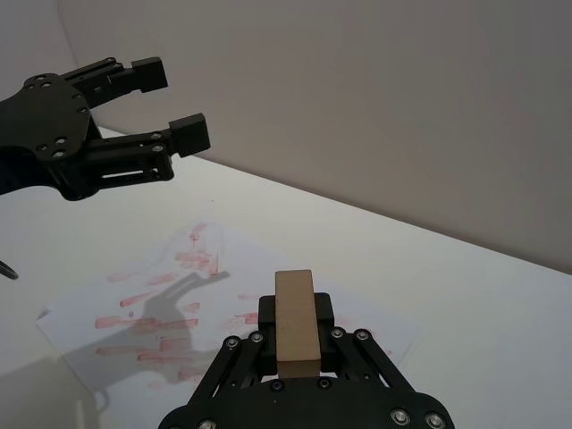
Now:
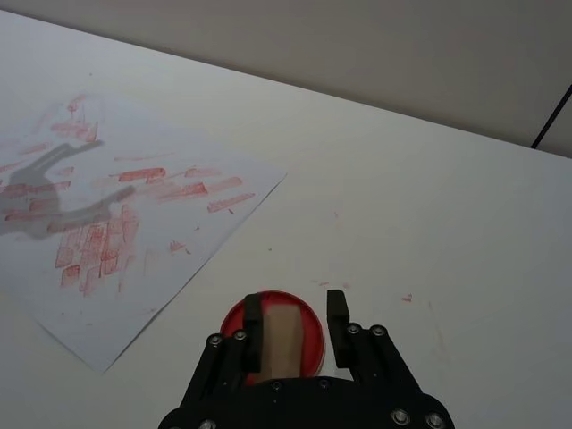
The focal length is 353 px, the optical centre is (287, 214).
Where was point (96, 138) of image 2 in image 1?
[219, 270]
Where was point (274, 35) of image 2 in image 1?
[388, 177]
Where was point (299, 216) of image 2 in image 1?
[445, 386]
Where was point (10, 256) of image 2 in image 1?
[143, 407]
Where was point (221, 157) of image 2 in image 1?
[345, 303]
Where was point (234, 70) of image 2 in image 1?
[340, 203]
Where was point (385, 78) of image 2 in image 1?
[507, 225]
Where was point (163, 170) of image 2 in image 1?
hidden
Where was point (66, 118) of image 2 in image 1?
[189, 247]
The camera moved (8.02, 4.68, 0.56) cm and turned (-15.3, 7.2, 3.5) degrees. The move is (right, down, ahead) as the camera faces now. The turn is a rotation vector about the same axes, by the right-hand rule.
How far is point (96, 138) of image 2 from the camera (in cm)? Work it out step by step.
Match in image 1: (219, 270)
Lens distortion: small
Without the rotation = (219, 270) rotated by (15.3, -7.2, -3.5) degrees = (173, 181)
Shift in x = 173 − 96 = 77 px
Pixels from centre = 173 − 287 = -114 px
Depth = (focal length × move right − pixels from centre × move ahead) ÷ shift = (353 × 8.02 − (-114) × 0.56) ÷ 77 = (2831.06 − (-63.84)) ÷ 77 = 2894.9 ÷ 77 = 37.6 cm
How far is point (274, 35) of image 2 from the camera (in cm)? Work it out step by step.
Match in image 1: (388, 177)
Lens distortion: small
Without the rotation = (388, 177) rotated by (15.3, -7.2, -3.5) degrees = (341, 74)
Shift in x = 341 − 274 = 67 px
Pixels from centre = 341 − 287 = 54 px
Depth = (focal length × move right − pixels from centre × move ahead) ÷ shift = (353 × 8.02 − 54 × 0.56) ÷ 67 = (2831.06 − 30.24) ÷ 67 = 2800.82 ÷ 67 = 41.8 cm
